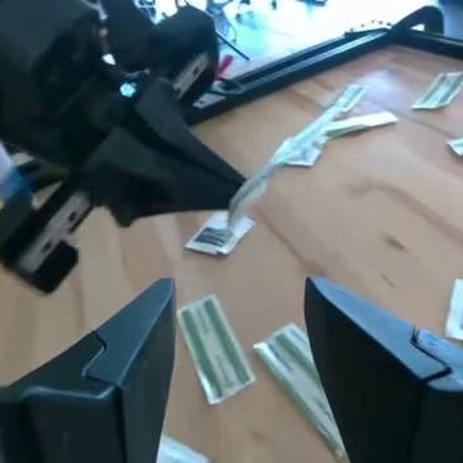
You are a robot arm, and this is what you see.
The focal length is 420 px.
Question: Does the green strip @ (190, 328) sit right of your fingertips? Return a boolean.
Answer: false

Question: Hey, how would you shift the green-and-white strip @ (221, 367) so it ends up where the green strip @ (190, 328) is? Use the camera's left/right, up/down and forward/back. Answer in centimeters. Roughly is fine.
Answer: left by 2, then up by 2, then forward by 3

